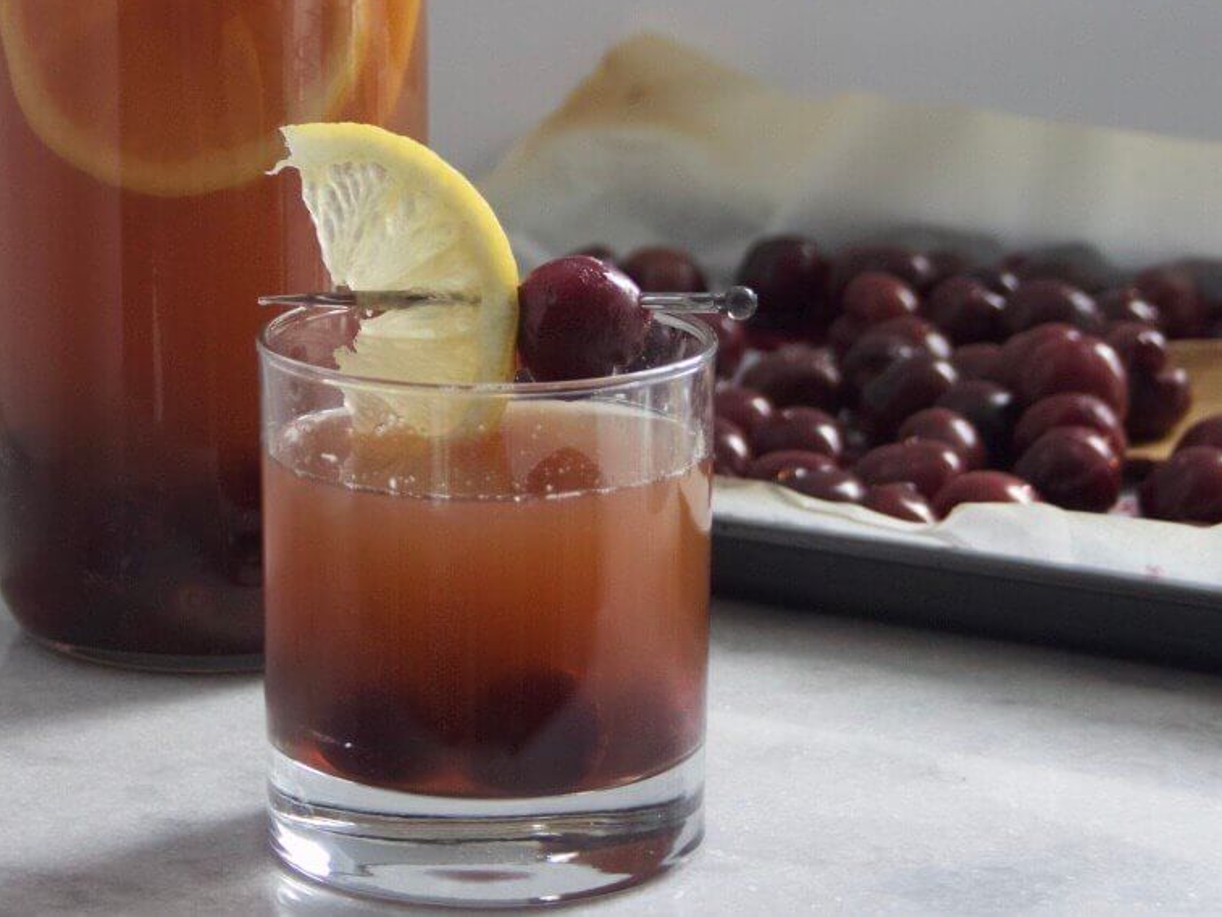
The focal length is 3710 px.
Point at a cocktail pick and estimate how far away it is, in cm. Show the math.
Pixel: (415, 299)
Edges: (257, 299), (757, 299)
Span in pixels = 757 - 257 = 500 px
True span ≈ 8.8 cm
Depth = focal length * true span / span in pixels = 3710 * 8.8 / 500 = 65.3 cm
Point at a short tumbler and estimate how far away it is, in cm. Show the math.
Pixel: (485, 622)
Edges: (475, 388), (494, 904)
Span in pixels = sqrt((494 - 475)^2 + (904 - 388)^2) = 516 px
True span ≈ 8.9 cm
Depth = focal length * true span / span in pixels = 3710 * 8.9 / 516 = 64.0 cm
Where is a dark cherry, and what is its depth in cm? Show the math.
Pixel: (578, 318)
Edges: (518, 331), (648, 312)
Span in pixels = sqrt((648 - 518)^2 + (331 - 312)^2) = 131 px
True span ≈ 2.3 cm
Depth = focal length * true span / span in pixels = 3710 * 2.3 / 131 = 65.1 cm
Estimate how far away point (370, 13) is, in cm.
74.6
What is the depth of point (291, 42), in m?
0.73
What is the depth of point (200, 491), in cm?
74.4
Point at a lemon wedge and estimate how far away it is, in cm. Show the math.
Pixel: (410, 251)
Edges: (351, 123), (473, 430)
Span in pixels = sqrt((473 - 351)^2 + (430 - 123)^2) = 330 px
True span ≈ 5.8 cm
Depth = focal length * true span / span in pixels = 3710 * 5.8 / 330 = 65.2 cm
